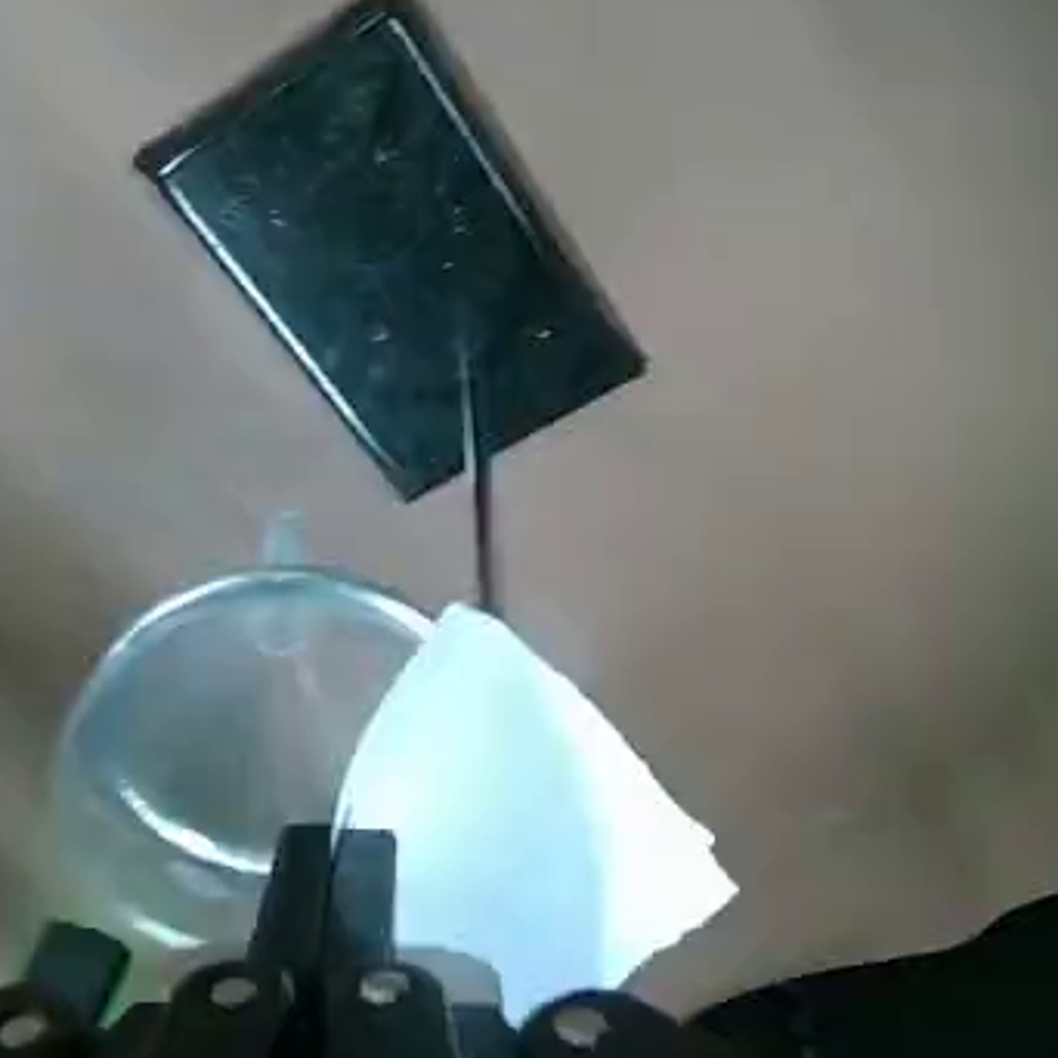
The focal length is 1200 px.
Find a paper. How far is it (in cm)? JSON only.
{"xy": [552, 861], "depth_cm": 17.1}
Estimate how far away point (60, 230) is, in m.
0.52
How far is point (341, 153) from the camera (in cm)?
49.5
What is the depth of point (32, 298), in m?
0.54
